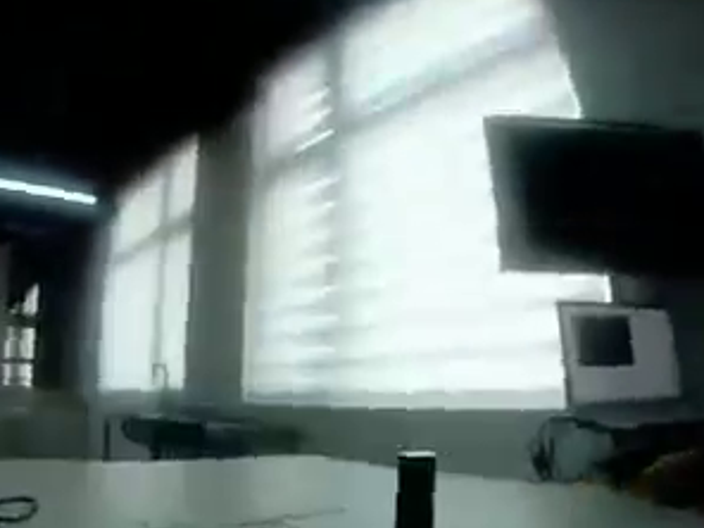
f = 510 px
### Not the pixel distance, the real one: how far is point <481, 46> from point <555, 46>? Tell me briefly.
Approximately 0.31 metres.

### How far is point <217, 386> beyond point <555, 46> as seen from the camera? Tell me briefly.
0.95 metres farther.

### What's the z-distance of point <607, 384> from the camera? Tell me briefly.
1.00 metres.

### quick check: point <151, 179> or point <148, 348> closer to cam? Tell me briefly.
Point <148, 348>, by the look of it.

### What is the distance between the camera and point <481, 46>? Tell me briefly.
1.75 metres.

